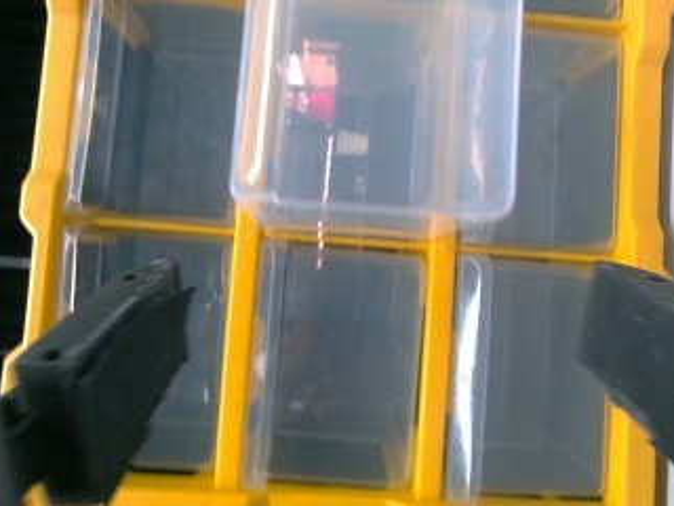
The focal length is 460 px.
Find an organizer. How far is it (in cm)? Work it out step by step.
Location: (382, 384)
Edge pixels: (34, 253), (660, 253)
Apparent span = 660 - 34 = 626 px
Real span: about 29.8 cm
Depth = focal length * real span / apparent span = 460 * 29.8 / 626 = 21.9 cm
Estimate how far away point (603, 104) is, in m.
0.236
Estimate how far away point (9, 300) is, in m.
2.071
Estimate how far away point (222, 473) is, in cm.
21.1
